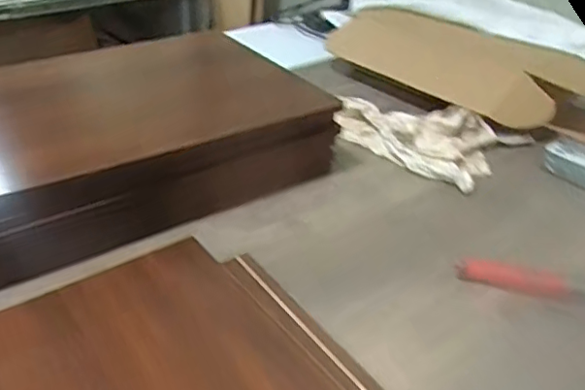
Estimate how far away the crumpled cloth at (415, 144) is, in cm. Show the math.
Edge pixels: (337, 98), (486, 158)
Physical span ≈ 25.5 cm
Span in the image = √((486 − 337)² + (158 − 98)²) = 161 px
Focal length ≈ 550 px
Distance = focal length × physical span ÷ span in the image = 550 × 25.5 ÷ 161 = 87.1 cm
